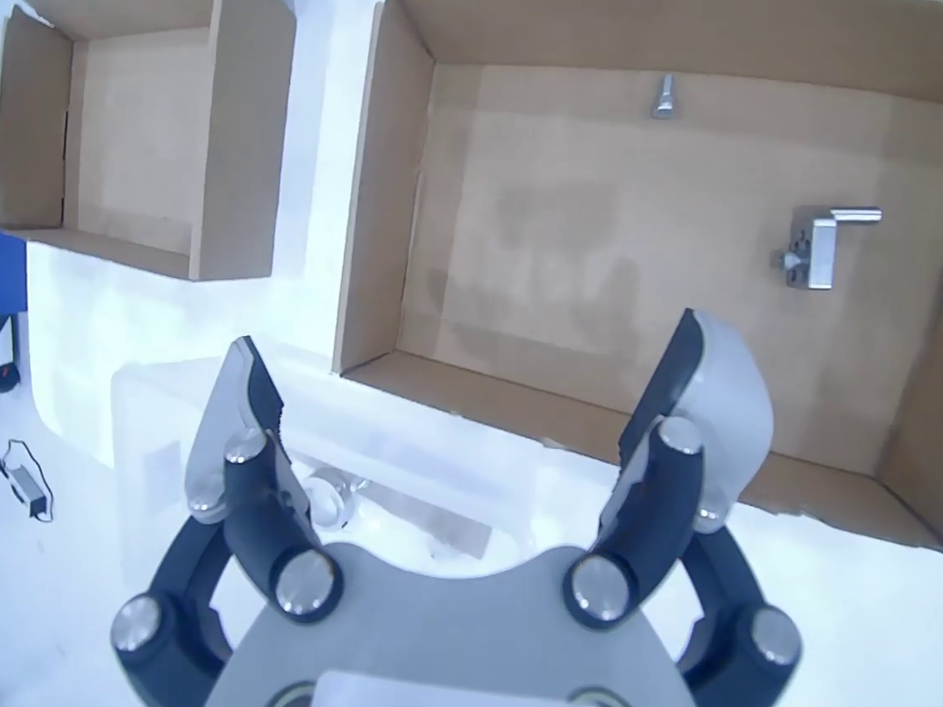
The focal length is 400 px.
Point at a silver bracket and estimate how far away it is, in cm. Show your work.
Pixel: (807, 260)
Edges: (831, 208), (831, 288)
Span in pixels = 288 - 208 = 80 px
Real span ≈ 4.0 cm
Depth = focal length × real span / span in pixels = 400 × 4.0 / 80 = 20.0 cm
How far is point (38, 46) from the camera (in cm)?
36.1
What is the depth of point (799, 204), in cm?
20.8
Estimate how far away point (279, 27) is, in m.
0.28
